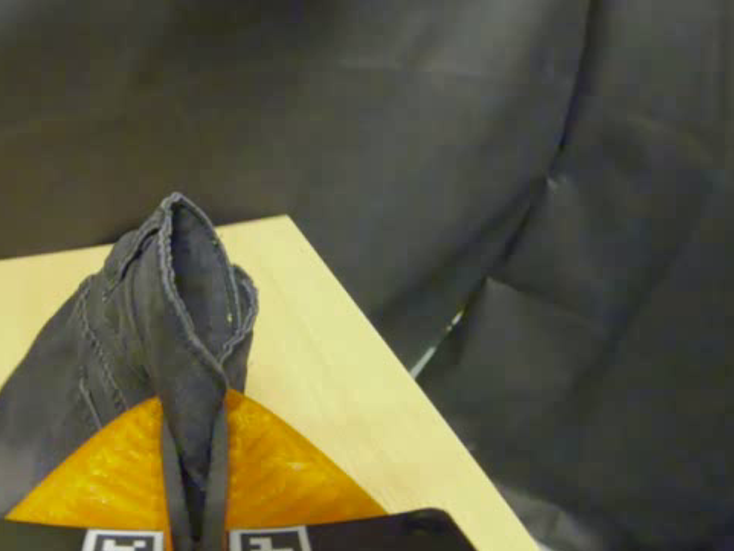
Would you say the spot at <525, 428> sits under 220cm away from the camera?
Yes.
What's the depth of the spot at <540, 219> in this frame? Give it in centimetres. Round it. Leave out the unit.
74
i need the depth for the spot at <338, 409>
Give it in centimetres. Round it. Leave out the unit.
37
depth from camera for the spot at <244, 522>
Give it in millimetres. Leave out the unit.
84
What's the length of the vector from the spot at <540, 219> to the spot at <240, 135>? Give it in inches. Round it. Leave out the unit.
20
